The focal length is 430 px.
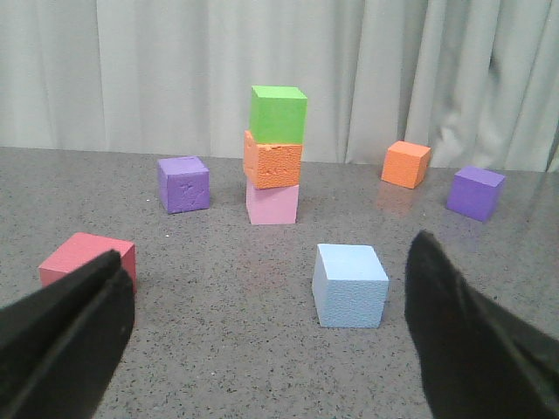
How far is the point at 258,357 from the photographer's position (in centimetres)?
38.5

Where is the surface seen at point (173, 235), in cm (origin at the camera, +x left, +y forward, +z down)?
(13.7, 55.2, 5.8)

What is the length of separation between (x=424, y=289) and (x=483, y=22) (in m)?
0.778

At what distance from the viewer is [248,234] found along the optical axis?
1.866 ft

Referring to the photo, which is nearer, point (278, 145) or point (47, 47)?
point (278, 145)

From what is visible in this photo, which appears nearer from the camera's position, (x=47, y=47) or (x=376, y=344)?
(x=376, y=344)

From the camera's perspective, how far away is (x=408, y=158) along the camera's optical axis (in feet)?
2.385

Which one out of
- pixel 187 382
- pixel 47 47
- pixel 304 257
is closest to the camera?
pixel 187 382

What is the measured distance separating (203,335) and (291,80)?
0.495m

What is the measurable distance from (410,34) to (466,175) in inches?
10.46

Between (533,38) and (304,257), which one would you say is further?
(533,38)

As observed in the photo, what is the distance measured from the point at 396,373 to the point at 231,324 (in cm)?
15.8

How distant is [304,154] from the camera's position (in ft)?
2.673

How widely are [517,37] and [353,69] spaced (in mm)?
293

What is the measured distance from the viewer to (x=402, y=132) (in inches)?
32.33

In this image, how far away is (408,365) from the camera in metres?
0.392

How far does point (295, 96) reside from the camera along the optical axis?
0.529m

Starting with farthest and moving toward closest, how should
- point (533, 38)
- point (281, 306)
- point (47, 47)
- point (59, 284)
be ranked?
1. point (533, 38)
2. point (47, 47)
3. point (281, 306)
4. point (59, 284)

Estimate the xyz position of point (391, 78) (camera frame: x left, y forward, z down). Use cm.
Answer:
(-19.6, 75.7, -19.6)

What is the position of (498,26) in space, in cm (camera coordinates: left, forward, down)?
(-38.5, 76.3, -28.9)

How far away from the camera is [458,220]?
0.652m

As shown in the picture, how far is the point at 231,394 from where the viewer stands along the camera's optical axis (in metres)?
0.349

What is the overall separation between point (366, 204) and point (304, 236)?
14.9 centimetres
